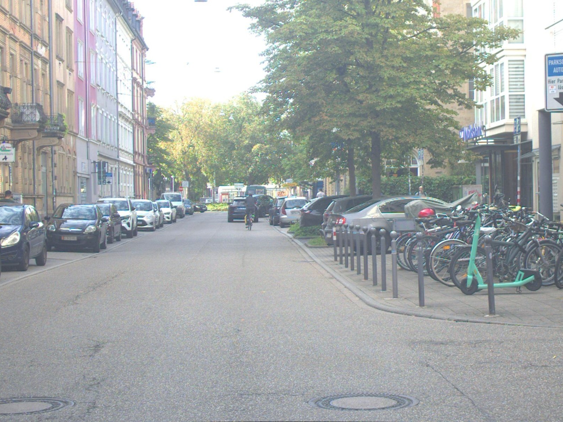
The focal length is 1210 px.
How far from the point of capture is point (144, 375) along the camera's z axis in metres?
10.2

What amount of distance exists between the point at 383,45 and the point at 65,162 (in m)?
26.4

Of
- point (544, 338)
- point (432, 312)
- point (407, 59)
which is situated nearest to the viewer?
point (544, 338)

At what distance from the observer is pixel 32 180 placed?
50.6m

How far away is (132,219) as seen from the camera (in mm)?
48215

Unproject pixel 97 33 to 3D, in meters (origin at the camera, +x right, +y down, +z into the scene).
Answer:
(-11.09, -10.61, 72.58)

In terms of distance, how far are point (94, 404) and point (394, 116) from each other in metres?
26.6

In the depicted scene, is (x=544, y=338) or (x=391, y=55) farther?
(x=391, y=55)

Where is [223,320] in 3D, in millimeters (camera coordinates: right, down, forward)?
(-706, 1324, 14686)

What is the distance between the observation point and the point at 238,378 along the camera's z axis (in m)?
9.82

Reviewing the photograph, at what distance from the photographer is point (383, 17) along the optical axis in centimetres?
3419

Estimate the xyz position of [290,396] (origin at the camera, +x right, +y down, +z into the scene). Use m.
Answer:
(0.07, 1.35, 8.80)

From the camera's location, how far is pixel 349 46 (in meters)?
33.3

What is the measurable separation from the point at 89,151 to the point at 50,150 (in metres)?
12.8

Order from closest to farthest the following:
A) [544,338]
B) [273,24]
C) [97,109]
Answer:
[544,338], [273,24], [97,109]

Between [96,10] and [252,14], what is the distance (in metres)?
36.6

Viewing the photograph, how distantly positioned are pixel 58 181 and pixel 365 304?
144 ft

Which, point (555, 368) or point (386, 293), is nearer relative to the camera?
point (555, 368)

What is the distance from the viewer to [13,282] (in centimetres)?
2192

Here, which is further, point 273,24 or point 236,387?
point 273,24

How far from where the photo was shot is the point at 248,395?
887 cm

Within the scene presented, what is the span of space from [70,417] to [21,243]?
58.6 feet

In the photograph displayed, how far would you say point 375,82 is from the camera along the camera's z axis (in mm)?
34955
